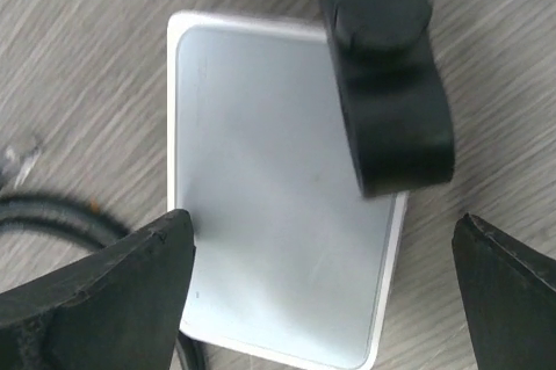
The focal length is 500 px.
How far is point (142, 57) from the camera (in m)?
0.16
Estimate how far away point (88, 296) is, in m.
0.09
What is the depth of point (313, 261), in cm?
14.8
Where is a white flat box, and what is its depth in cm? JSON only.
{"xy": [282, 230], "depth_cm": 14.7}
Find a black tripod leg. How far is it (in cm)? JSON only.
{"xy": [382, 78], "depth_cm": 10.3}
